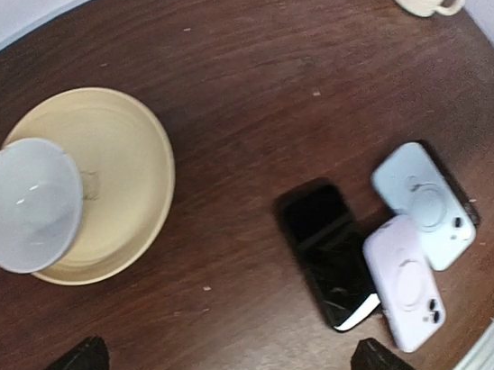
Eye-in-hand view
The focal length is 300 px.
Q1. If this photo were printed on thin paper and viewed from the printed side, on which side would the phone case at pixel [401, 272] be: left or right?
A1. Right

Q2. Moving sideways, through which edge could the phone case at pixel [401, 272] leave the frame after the shorter trip: left or right?
A2. Right

Q3. Which direction in the picture, left or right, would the black phone at pixel [316, 222] travel if it were pushed directly away from the gripper?
A3. Right

